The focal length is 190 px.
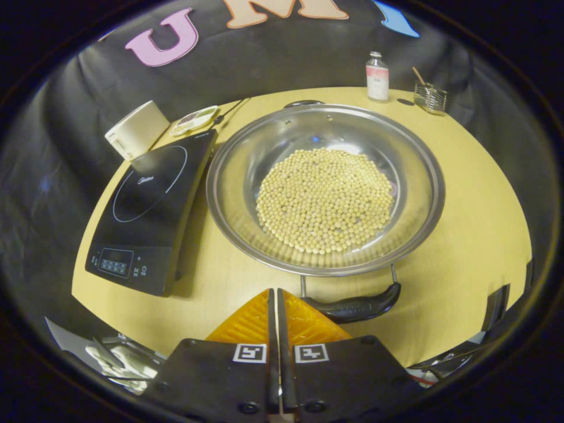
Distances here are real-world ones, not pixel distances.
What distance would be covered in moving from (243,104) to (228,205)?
511 millimetres

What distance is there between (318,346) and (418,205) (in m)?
0.198

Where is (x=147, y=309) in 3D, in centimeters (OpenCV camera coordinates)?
(-22.2, 18.4, 21.1)

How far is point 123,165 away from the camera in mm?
528

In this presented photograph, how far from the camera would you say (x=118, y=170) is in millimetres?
526

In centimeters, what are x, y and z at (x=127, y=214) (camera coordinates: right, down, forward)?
(-27.7, 0.4, 25.6)

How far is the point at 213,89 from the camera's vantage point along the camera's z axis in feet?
1.621

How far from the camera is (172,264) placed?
19.6 centimetres

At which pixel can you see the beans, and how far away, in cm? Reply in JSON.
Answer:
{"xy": [325, 200], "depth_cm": 24.7}

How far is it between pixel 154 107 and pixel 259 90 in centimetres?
39.8

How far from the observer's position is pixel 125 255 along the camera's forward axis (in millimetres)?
208

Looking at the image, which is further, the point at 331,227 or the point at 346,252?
the point at 331,227

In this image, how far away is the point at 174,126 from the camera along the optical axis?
1.896 ft

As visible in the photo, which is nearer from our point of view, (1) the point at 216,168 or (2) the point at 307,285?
(2) the point at 307,285

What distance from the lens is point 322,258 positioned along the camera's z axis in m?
0.195

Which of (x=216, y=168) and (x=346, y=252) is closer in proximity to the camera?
(x=346, y=252)

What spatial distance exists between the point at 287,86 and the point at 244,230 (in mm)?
589

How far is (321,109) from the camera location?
0.865 ft
